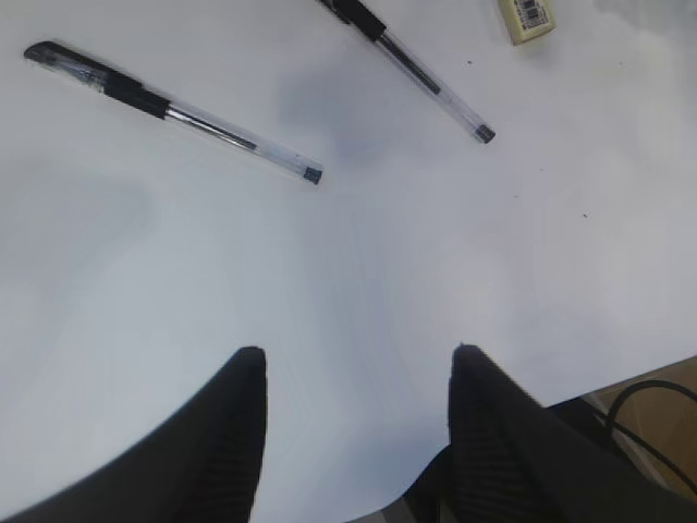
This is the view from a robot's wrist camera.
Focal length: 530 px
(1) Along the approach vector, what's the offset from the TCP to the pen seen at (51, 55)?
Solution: 170 millimeters.
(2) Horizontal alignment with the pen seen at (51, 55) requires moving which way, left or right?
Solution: Left.
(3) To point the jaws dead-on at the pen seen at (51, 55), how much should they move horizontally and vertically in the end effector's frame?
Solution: Left 145 millimeters and up 64 millimeters.
